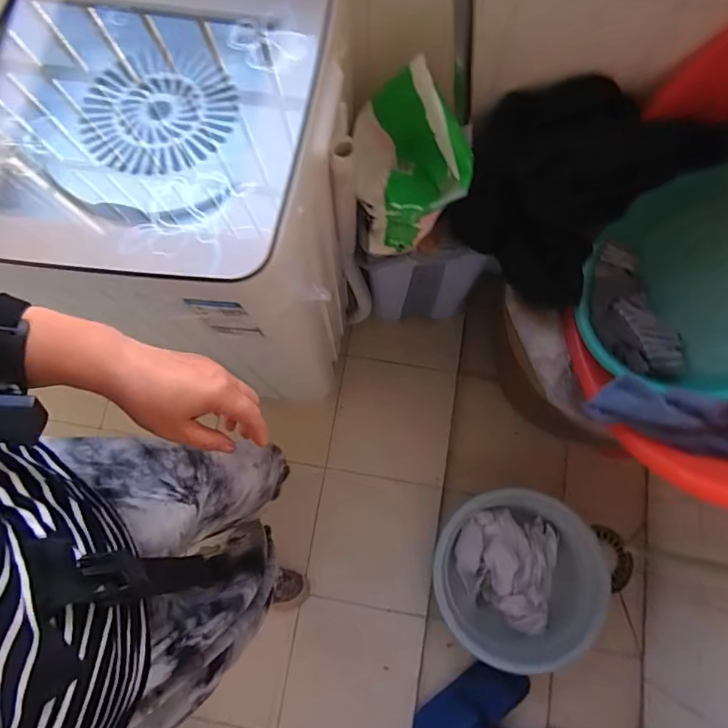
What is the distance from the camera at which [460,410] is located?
1.36 m

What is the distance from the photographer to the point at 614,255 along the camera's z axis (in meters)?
0.81

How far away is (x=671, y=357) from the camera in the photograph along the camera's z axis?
2.430 feet

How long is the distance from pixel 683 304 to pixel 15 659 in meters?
0.97

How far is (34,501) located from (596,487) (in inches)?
51.09

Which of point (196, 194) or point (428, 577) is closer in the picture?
point (196, 194)

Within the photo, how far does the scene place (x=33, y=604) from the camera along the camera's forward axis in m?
0.31

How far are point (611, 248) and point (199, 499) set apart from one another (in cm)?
72.3

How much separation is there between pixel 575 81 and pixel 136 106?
627 mm

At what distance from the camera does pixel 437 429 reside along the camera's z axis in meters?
1.35

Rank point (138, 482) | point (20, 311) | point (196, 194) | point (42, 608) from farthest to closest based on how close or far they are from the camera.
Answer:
1. point (138, 482)
2. point (196, 194)
3. point (20, 311)
4. point (42, 608)

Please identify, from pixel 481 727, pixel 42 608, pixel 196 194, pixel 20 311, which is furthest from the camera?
pixel 481 727

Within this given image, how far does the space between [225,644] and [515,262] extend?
72.5cm

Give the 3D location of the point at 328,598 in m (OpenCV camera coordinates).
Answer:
(-0.088, 0.584, 1.255)

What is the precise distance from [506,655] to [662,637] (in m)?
0.39

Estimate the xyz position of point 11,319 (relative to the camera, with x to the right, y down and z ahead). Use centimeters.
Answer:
(-23.9, -3.0, 34.1)

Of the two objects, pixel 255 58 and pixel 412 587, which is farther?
pixel 412 587

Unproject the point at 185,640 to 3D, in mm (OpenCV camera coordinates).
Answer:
(-192, 299, 543)

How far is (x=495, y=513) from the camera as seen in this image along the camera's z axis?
1.25m

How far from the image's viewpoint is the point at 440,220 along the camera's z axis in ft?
2.87

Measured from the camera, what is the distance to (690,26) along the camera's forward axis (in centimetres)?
65.9

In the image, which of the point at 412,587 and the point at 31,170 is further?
the point at 412,587

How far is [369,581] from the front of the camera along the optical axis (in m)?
1.26
